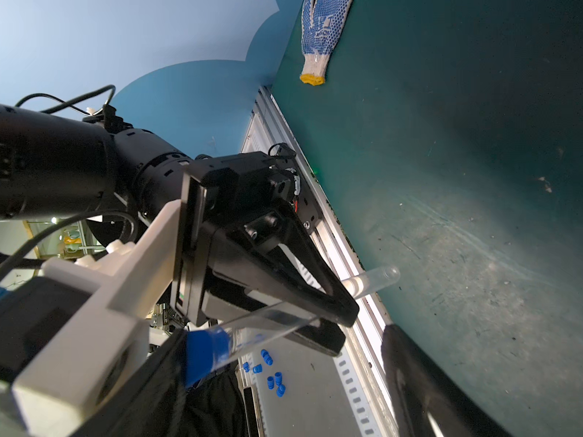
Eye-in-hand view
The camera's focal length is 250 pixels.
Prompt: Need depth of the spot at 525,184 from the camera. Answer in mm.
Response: The camera is 196 mm from the spot at 525,184.

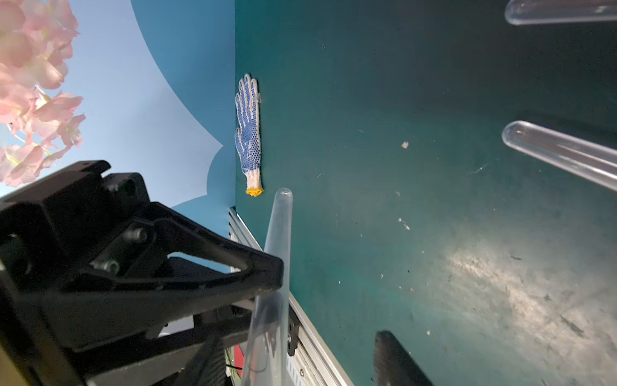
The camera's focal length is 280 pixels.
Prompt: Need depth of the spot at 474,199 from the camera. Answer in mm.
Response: The camera is 183 mm from the spot at 474,199.

